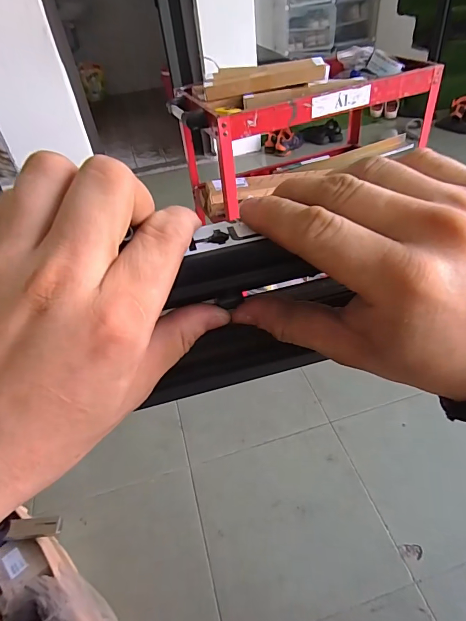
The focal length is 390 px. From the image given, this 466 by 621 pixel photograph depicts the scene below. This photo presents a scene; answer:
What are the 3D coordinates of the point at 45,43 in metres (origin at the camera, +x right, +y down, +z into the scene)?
(-0.990, -1.407, 2.138)

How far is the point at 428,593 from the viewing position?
2.516 feet

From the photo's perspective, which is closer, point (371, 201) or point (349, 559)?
point (371, 201)

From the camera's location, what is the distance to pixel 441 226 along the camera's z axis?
5.70 inches

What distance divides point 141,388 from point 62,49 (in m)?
2.648

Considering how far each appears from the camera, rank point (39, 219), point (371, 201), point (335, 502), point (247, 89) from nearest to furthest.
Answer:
point (39, 219) < point (371, 201) < point (335, 502) < point (247, 89)

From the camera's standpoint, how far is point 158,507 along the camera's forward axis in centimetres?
97.9

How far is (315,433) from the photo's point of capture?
1.064m

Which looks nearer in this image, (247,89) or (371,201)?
(371,201)

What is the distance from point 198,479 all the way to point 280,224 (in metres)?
0.987

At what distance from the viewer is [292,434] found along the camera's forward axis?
3.552 ft

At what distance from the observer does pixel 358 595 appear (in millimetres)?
776

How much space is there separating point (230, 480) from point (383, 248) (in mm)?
980

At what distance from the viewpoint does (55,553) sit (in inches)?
30.19

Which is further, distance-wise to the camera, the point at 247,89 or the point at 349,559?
the point at 247,89

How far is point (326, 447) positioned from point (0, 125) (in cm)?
249.9

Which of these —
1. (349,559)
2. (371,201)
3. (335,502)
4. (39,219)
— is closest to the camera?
(39,219)

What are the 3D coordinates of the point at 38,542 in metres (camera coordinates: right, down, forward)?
(-0.380, 0.455, 0.757)

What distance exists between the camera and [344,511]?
89.5 cm

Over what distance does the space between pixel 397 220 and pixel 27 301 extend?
0.138 metres

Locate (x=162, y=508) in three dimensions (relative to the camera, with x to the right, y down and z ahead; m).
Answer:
(-0.179, 0.502, 0.974)

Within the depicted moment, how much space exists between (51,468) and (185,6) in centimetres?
281.8

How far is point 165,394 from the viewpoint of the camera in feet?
0.648
